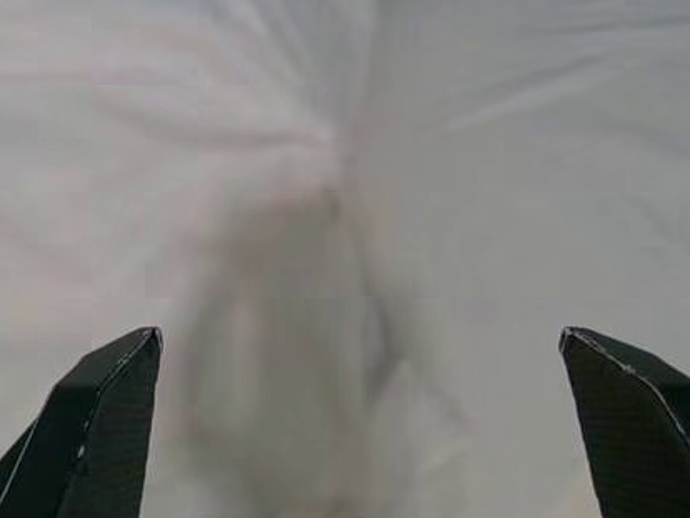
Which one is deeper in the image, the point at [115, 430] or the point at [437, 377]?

point at [437, 377]

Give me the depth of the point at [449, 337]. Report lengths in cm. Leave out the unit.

33.7

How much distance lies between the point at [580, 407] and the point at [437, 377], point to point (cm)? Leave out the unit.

21.5

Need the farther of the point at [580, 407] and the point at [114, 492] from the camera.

point at [580, 407]

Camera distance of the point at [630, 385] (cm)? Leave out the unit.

9.3

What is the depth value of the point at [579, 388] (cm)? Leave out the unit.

11.0

